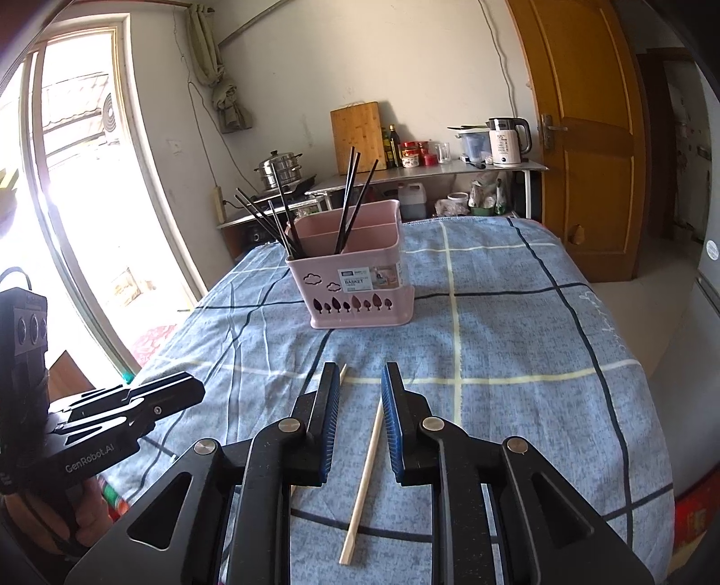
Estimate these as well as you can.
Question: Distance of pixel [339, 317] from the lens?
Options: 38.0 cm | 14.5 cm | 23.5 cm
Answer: 38.0 cm

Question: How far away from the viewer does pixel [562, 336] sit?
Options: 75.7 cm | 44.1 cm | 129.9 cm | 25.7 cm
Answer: 25.7 cm

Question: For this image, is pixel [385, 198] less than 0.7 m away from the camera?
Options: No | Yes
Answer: No

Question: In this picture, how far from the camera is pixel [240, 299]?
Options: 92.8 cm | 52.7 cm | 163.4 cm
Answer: 52.7 cm

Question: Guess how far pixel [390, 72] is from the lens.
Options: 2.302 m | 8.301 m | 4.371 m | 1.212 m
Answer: 1.212 m

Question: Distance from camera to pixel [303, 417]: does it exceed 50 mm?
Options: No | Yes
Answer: Yes

